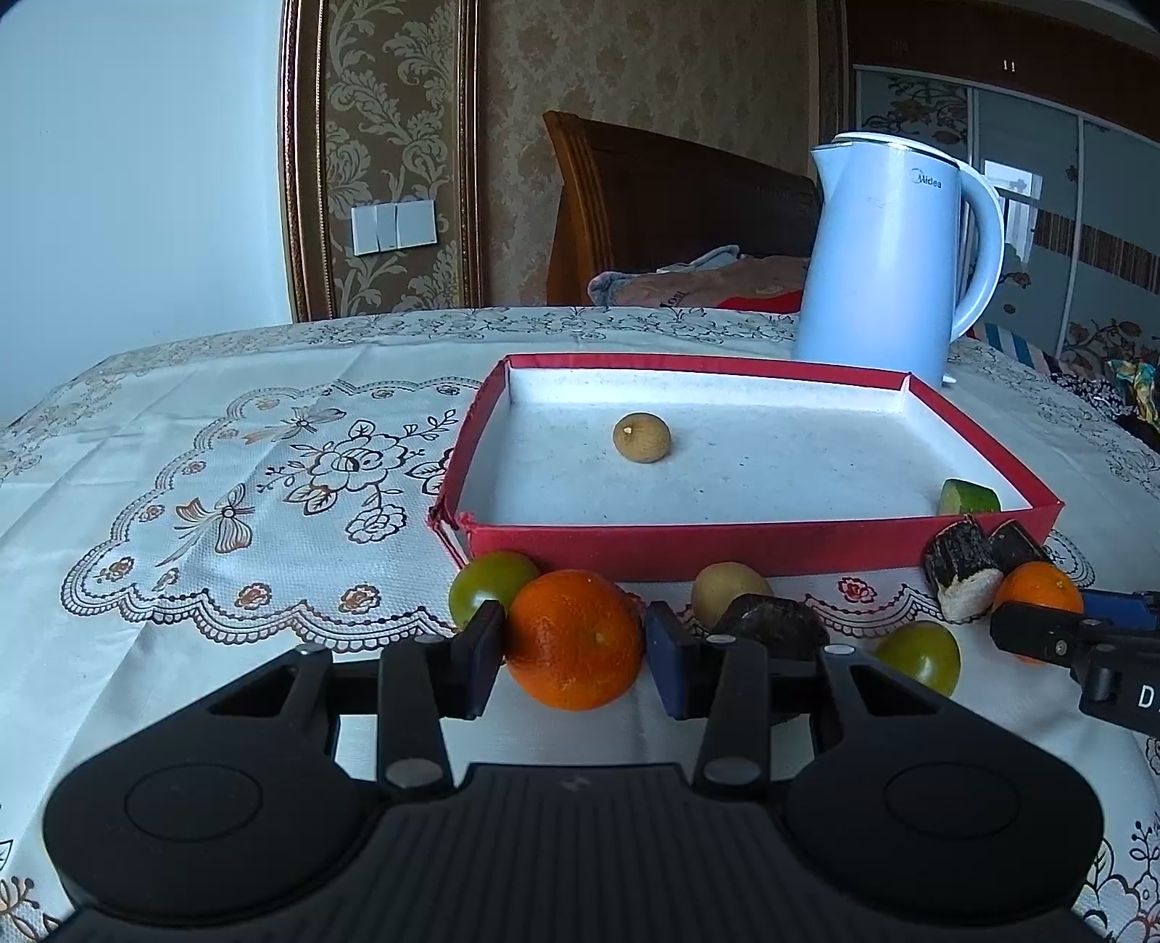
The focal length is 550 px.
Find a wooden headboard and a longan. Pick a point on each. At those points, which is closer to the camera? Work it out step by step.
Wooden headboard: pixel (653, 211), depth: about 131.3 cm
Longan: pixel (642, 436), depth: about 29.5 cm
Depths: 29.5 < 131.3
Closer to the camera: longan
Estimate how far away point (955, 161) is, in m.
0.314
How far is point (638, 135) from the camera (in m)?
1.260
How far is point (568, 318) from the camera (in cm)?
60.3
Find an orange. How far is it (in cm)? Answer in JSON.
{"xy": [577, 639], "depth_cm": 14.0}
